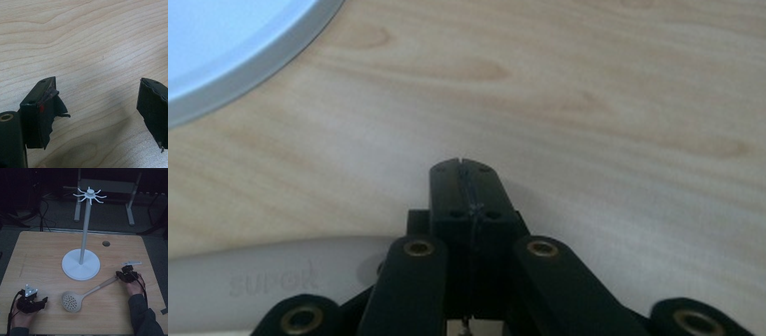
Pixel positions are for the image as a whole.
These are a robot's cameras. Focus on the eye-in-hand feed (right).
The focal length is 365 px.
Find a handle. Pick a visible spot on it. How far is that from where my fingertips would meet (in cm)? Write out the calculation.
Where the fingertips would meet: pixel (451, 196), depth ≈ 11.2 cm
Handle: pixel (237, 289), depth ≈ 11.4 cm
Forward = object depth − fingertip depth = 11.4 − 11.2 = 0.2 cm
Right of the fingertips ≈ -6.7 cm
Down from the fingertips ≈ 3.0 cm
Total distance = √(forward² + right² + down²) = √(0.2² + (-6.7)² + 3.0²) = 7.3 cm
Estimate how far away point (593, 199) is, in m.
0.117
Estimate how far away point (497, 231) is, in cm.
7.6
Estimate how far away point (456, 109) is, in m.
0.135
